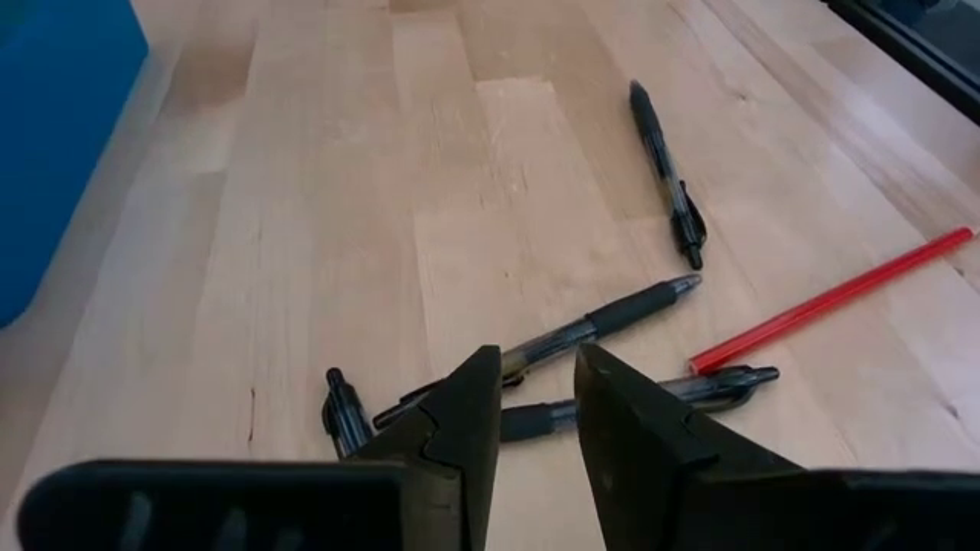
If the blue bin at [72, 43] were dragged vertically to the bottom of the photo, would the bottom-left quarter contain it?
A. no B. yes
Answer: B
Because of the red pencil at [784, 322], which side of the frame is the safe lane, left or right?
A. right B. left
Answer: B
